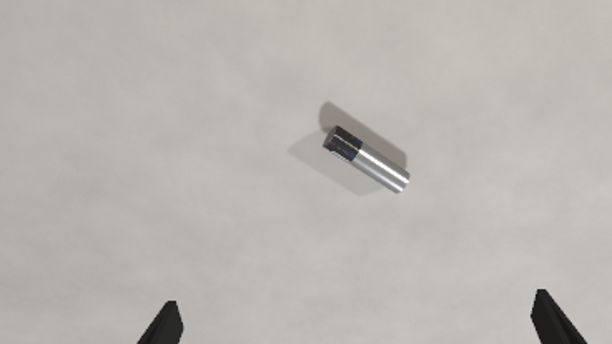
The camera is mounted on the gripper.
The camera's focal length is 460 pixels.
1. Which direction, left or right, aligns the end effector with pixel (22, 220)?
left
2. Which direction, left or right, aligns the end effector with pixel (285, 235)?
left
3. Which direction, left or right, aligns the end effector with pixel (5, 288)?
left
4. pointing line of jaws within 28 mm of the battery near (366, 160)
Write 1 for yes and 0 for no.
0
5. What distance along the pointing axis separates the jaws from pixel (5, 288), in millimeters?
219
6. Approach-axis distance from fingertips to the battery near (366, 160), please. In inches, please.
7.1
